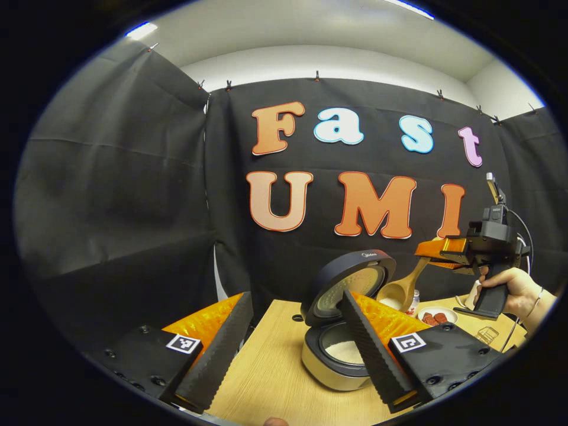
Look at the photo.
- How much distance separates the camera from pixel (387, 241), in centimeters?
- 71.9cm
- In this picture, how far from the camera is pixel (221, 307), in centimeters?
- 11.6cm
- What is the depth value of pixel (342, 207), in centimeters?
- 76.0cm
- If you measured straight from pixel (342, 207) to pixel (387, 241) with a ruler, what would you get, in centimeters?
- 26.7cm
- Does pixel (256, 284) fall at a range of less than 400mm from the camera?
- no
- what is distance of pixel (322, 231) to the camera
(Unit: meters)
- 0.795m
